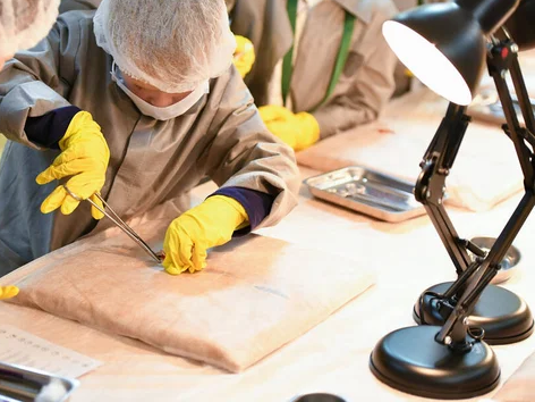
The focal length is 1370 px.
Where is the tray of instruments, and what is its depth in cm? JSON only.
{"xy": [367, 193], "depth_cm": 239.1}
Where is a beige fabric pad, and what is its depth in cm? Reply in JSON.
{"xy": [194, 304], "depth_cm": 185.7}
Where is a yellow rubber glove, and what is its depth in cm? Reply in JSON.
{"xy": [77, 166], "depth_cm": 194.2}
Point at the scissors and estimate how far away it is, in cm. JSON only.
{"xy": [120, 224], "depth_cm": 202.4}
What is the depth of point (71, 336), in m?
1.84
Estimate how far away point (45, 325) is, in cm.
186.5
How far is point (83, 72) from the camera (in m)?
2.09
